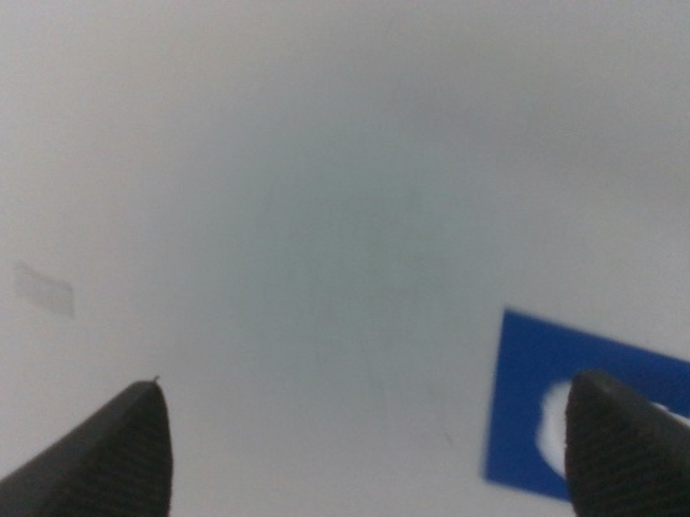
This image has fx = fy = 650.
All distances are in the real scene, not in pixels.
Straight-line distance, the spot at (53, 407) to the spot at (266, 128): 19.3 cm.
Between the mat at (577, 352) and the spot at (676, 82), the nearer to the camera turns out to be the mat at (577, 352).
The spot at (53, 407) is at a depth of 33.1 cm.
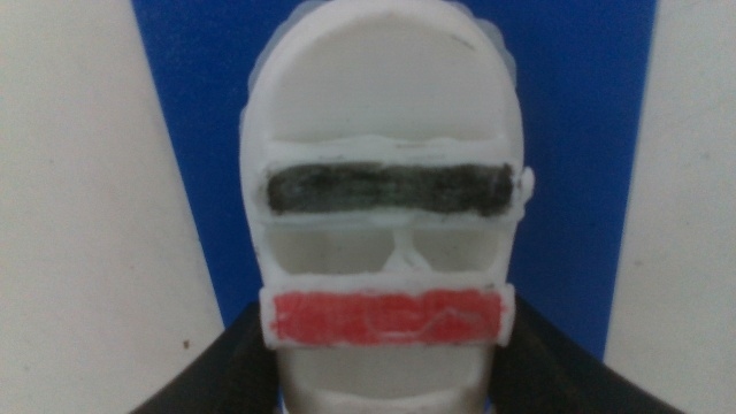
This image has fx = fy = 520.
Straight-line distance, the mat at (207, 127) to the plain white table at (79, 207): 3.7 cm.
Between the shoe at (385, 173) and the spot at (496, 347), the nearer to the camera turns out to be the shoe at (385, 173).
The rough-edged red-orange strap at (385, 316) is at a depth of 8.7 cm.
